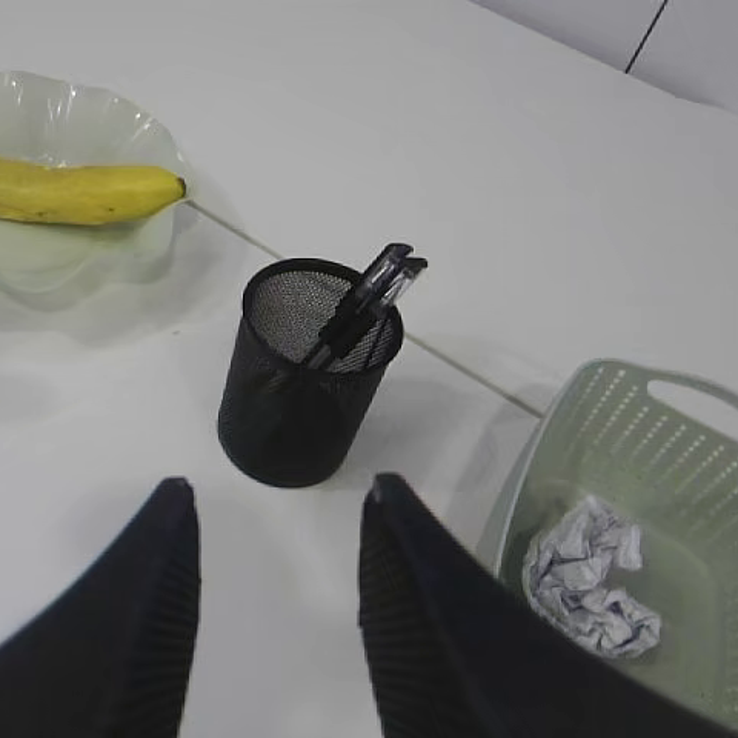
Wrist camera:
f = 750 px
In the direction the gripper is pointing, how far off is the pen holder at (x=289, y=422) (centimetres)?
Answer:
About 22.7 centimetres
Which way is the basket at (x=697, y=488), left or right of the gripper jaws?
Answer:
Right
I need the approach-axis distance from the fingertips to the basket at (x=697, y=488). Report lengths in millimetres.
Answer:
About 248 millimetres
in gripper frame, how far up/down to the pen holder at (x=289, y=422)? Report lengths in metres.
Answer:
Down: 0.121 metres
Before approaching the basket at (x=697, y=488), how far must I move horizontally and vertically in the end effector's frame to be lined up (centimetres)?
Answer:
Right: 24.0 centimetres, down: 18.0 centimetres
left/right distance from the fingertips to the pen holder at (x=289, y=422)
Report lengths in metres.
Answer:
Right: 0.011 metres
